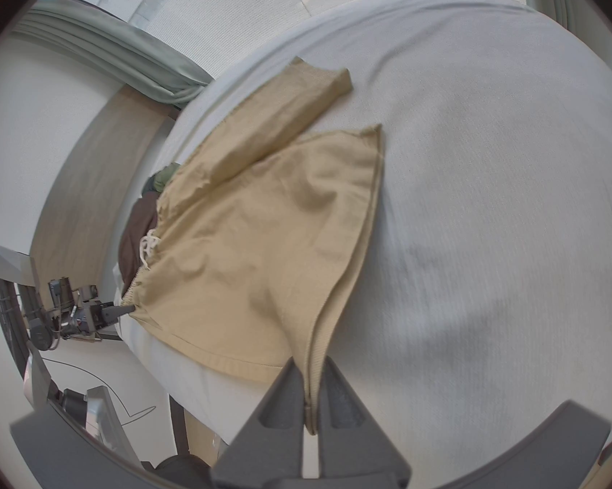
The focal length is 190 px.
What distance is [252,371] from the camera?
0.459ft

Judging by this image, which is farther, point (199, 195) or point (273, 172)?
point (199, 195)

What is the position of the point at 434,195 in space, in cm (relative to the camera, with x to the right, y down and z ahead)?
(9.5, -3.8, 12.1)

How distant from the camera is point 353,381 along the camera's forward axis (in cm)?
11.2

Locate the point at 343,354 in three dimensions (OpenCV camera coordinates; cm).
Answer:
(2.8, 8.0, 12.3)

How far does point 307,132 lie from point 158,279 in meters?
0.309

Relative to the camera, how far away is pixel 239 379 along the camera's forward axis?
0.524ft

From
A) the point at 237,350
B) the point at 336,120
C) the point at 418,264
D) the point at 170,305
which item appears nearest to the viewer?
the point at 418,264

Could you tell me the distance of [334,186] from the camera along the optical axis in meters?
0.141

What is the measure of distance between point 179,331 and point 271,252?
0.584 ft

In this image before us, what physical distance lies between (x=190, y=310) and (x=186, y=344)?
0.045m

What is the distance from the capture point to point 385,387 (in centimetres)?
10.0

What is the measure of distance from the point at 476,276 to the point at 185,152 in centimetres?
72.7

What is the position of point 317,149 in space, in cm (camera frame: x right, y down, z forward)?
(1.0, -8.8, 16.4)

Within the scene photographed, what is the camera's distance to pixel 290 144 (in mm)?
219

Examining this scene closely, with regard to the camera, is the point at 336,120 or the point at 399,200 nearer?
the point at 399,200

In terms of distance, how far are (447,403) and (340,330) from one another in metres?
0.092

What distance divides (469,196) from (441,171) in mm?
29

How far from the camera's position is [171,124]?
101.4cm

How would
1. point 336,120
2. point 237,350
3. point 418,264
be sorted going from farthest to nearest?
point 336,120
point 237,350
point 418,264

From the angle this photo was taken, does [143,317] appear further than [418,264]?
Yes

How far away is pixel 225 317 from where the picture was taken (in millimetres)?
182

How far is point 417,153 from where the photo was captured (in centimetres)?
13.7
